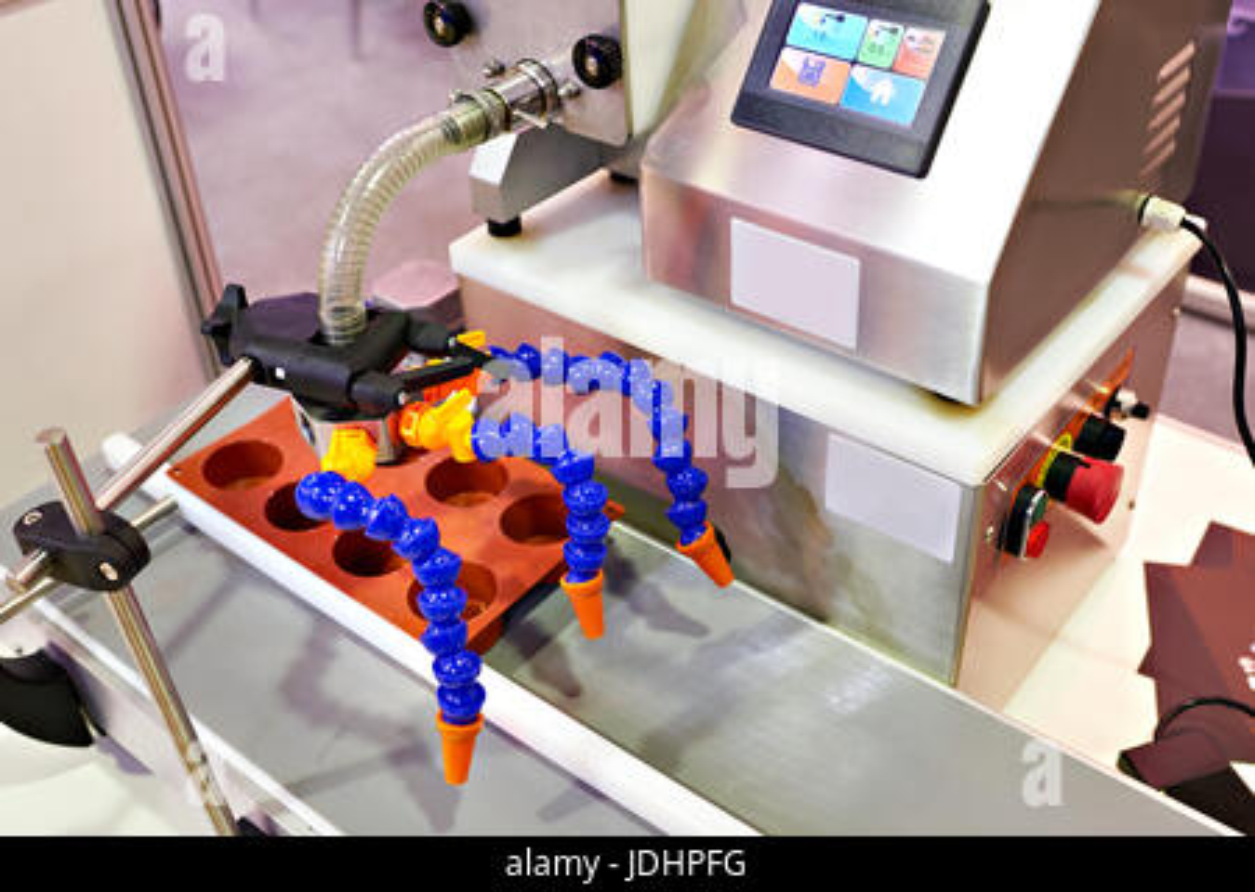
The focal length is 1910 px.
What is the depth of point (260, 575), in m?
1.329
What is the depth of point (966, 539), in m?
1.167
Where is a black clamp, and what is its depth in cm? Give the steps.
Position in the image: (338, 366)
Edge pixels: (202, 333), (486, 363)
Apparent size = sqrt((486 - 202)^2 + (363 - 333)^2) = 286 px
Actual size ≈ 16.3 cm
Depth = focal length * actual size / apparent size = 1910 * 16.3 / 286 = 108.9 cm
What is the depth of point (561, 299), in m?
1.310
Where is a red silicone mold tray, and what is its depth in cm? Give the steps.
Position in the image: (428, 486)
Edge pixels: (174, 469), (561, 561)
Apparent size = sqrt((561 - 174)^2 + (561 - 469)^2) = 398 px
Actual size ≈ 27.7 cm
Depth = focal length * actual size / apparent size = 1910 * 27.7 / 398 = 132.9 cm
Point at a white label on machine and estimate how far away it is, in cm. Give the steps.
Position in the image: (893, 497)
Edge pixels: (829, 461), (957, 533)
Apparent size = sqrt((957 - 829)^2 + (533 - 461)^2) = 147 px
Actual size ≈ 9.2 cm
Depth = focal length * actual size / apparent size = 1910 * 9.2 / 147 = 119.5 cm
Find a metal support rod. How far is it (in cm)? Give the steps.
Position in the image: (140, 636)
Edge pixels: (48, 430), (227, 834)
Apparent size = sqrt((227 - 48)^2 + (834 - 430)^2) = 442 px
Actual size ≈ 25.6 cm
Depth = focal length * actual size / apparent size = 1910 * 25.6 / 442 = 110.6 cm
